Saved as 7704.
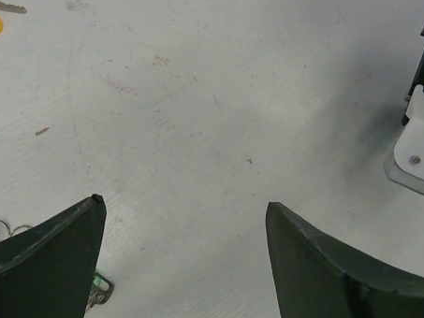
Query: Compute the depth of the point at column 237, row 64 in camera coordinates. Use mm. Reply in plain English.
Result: It's 366 millimeters away.
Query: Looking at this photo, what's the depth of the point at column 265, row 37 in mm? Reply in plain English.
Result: I'd say 380 millimeters.
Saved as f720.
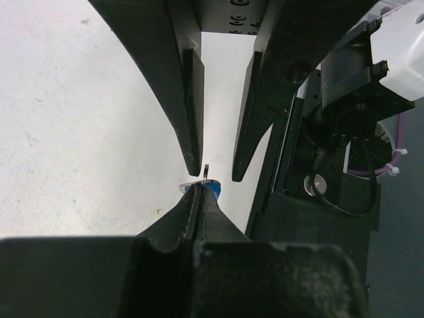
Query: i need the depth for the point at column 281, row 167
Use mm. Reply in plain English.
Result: Depth: 341 millimeters.
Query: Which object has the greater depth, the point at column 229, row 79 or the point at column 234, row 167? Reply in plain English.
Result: The point at column 229, row 79 is further away.
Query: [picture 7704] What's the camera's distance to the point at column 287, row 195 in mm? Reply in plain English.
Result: Somewhere near 339 millimeters.
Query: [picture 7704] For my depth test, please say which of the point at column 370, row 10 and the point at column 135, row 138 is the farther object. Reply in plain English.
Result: The point at column 370, row 10 lies farther out.
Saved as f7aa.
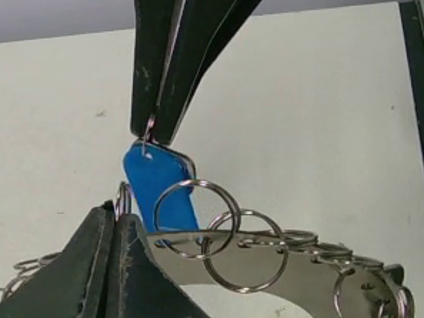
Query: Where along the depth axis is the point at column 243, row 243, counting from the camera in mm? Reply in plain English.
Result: It's 157 millimeters away.
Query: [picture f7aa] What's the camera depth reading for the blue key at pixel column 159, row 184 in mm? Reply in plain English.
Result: Around 190 millimeters.
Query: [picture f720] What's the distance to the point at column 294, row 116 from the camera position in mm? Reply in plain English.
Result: 364 millimeters.
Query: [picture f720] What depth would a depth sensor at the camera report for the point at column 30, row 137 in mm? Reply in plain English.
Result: That's 331 millimeters.
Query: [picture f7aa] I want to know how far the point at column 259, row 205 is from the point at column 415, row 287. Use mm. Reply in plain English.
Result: 135 millimeters
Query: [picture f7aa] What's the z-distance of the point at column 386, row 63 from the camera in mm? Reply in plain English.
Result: 600 millimeters or so.
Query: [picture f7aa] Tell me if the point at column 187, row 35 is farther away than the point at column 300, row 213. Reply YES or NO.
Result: NO
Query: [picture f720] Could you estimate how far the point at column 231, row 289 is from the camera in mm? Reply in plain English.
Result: I'd say 30 millimeters.
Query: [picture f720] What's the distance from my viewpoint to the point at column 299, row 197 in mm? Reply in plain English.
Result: 329 millimeters from the camera.
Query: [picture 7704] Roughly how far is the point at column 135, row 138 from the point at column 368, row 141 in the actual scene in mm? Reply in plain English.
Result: They're about 228 millimeters apart.
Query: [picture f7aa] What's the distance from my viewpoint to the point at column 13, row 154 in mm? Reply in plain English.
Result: Its depth is about 592 millimeters.
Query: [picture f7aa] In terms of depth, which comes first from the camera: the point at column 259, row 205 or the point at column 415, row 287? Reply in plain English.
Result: The point at column 415, row 287 sits closer.
